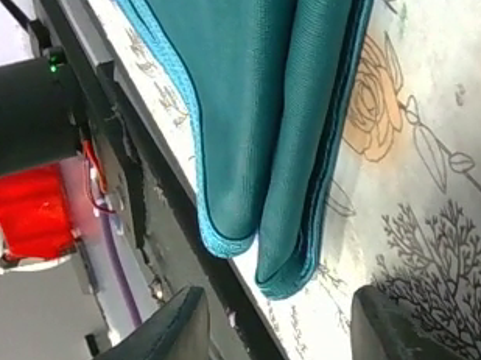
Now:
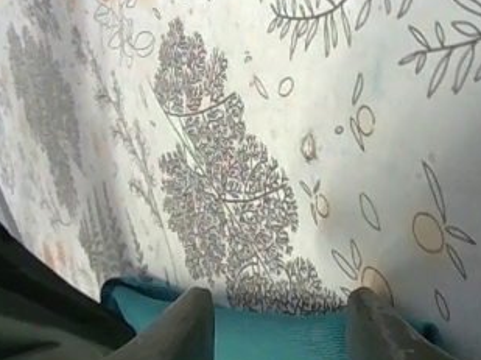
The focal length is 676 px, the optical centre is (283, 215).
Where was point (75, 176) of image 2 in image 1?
out of view
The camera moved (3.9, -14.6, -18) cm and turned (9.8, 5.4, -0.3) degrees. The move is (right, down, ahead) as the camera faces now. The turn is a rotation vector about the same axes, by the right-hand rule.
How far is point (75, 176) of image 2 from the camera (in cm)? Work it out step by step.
Same point in image 1: out of view, so can't triangulate
Depth ≈ 36.6 cm
